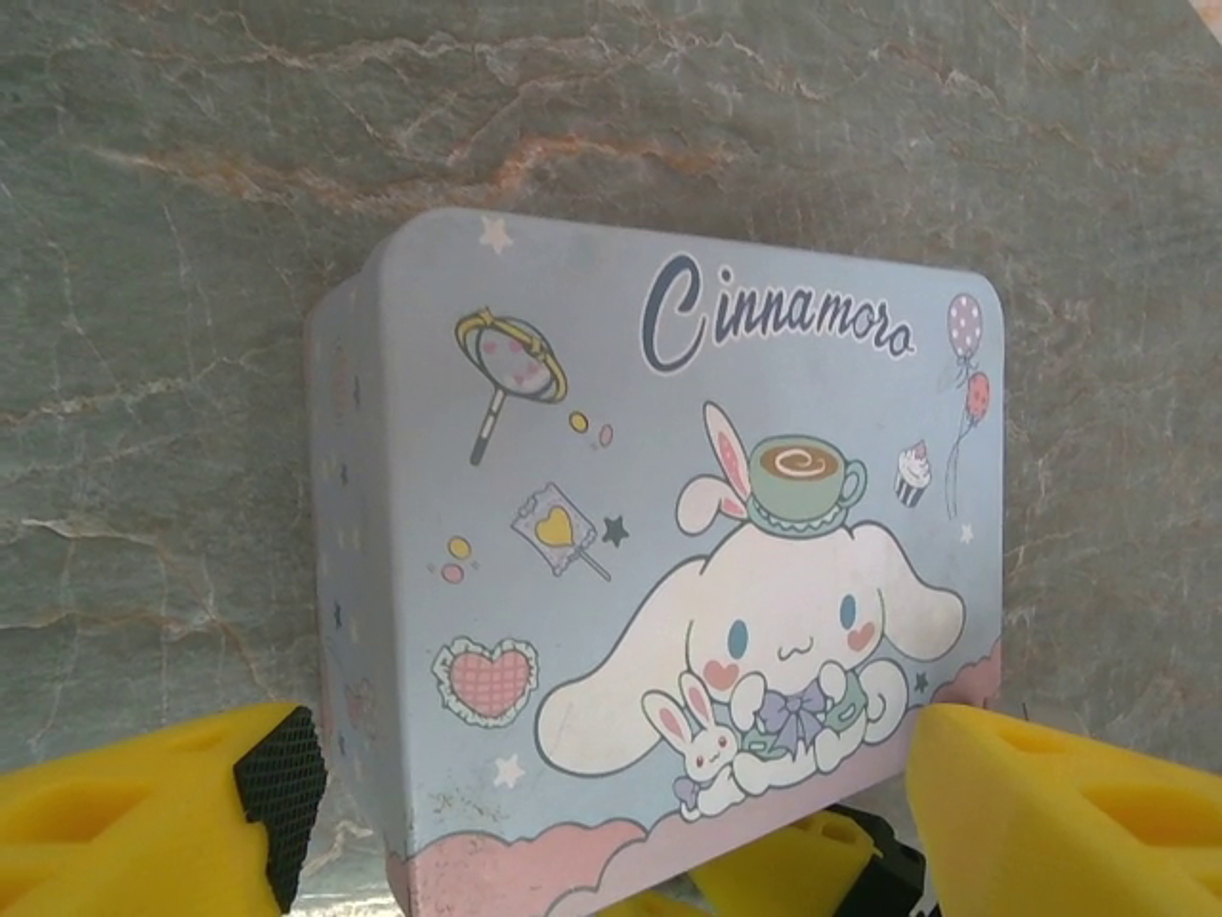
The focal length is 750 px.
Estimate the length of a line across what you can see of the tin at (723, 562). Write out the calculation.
Physical size ≈ 18.0 cm
Opposite edges: (317, 562), (1001, 562)
Size in the image = 1001 - 317 = 684 px
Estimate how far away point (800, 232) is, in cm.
26.9
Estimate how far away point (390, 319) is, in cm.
11.6
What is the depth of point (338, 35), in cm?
18.2
